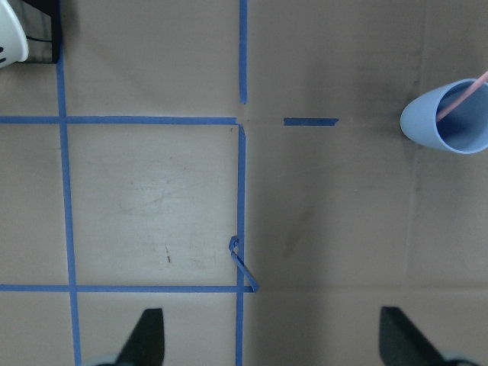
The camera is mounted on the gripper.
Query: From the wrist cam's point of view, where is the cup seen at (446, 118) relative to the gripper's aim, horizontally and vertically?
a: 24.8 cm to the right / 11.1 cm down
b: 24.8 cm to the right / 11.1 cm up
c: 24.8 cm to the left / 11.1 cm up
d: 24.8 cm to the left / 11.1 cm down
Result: b: 24.8 cm to the right / 11.1 cm up
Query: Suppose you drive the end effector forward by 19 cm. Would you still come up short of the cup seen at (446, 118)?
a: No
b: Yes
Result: b: Yes
